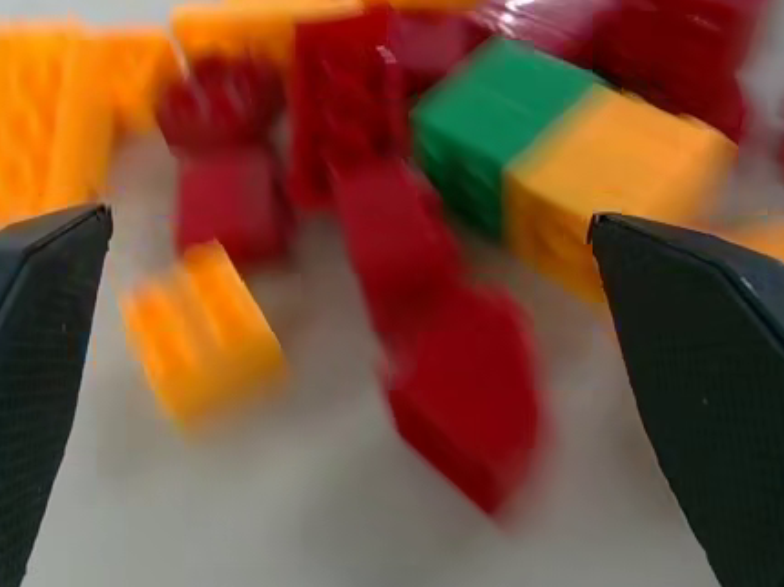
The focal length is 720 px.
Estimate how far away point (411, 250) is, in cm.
15.5
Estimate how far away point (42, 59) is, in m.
0.219
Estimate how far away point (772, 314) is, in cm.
6.7
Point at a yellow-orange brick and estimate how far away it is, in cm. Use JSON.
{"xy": [205, 345], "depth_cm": 15.6}
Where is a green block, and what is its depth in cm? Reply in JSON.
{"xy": [493, 108], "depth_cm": 17.1}
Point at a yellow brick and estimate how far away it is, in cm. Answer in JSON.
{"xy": [618, 157], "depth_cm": 15.3}
